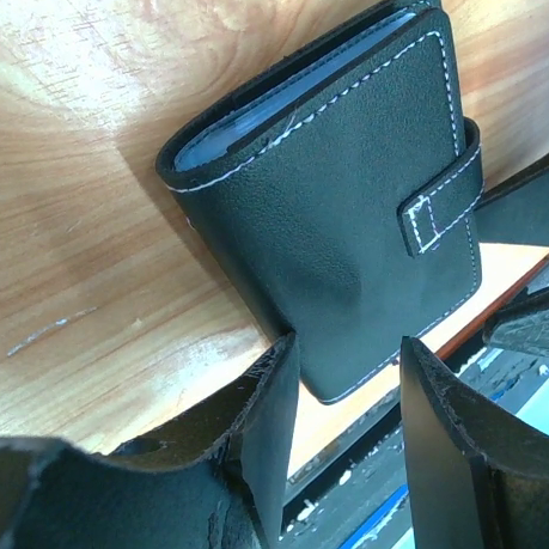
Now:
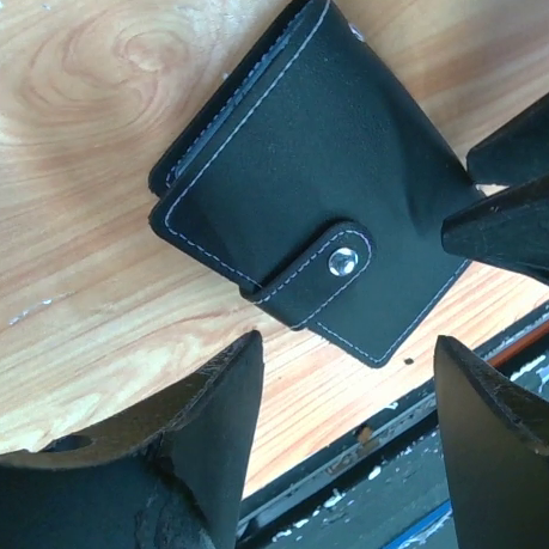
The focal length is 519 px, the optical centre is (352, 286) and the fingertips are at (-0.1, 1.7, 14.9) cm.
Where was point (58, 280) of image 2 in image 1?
[79, 293]
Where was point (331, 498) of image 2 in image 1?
[305, 509]
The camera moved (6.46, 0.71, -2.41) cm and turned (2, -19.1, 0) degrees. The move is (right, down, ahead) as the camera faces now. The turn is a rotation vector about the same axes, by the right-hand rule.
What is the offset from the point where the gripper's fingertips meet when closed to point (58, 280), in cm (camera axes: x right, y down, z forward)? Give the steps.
Match in image 1: (79, 293)
Lens distortion: small
Without the rotation = (79, 293) rotated by (-2, 19.1, 0) degrees = (273, 310)
Shift in x = 273 - 58 = 215 px
Pixels from centre = 273 - 352 = -79 px
Depth = (focal length * move right - pixels from centre * move ahead) / shift = (519 * 6.46 - (-79) * (-2.41)) / 215 = (3352.74 - 190.39) / 215 = 3162.35 / 215 = 14.7 cm
Right of the camera = (x - centre x) * depth / focal length = (58 - 352) * 14.7 / 519 = -8.3 cm
Down from the camera = (y - centre y) * depth / focal length = (280 - 286) * 14.7 / 519 = -0.2 cm
From the fingertips = (right, down, depth) - fingertips = (-8.3, -0.2, 14.7) - (-0.1, 1.7, 14.9) = (-8.2, -1.9, -0.2) cm
Between the fingers? no
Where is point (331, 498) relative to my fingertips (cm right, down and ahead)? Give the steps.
Match in image 1: (305, 509)
Lens distortion: small
Without the rotation = (305, 509) rotated by (-2, 19.1, 0) degrees = (481, 537)
Shift in x = 481 - 331 = 150 px
Pixels from centre = 481 - 352 = 129 px
Depth = (focal length * move right - pixels from centre * move ahead) / shift = (519 * 6.46 - 129 * (-2.41)) / 150 = (3352.74 - (-310.89)) / 150 = 3663.63 / 150 = 24.4 cm
Right of the camera = (x - centre x) * depth / focal length = (331 - 352) * 24.4 / 519 = -1.0 cm
Down from the camera = (y - centre y) * depth / focal length = (498 - 286) * 24.4 / 519 = 10.0 cm
From the fingertips = (right, down, depth) - fingertips = (-1.0, 10.0, 24.4) - (-0.1, 1.7, 14.9) = (-0.9, 8.3, 9.5) cm
Between the fingers? no
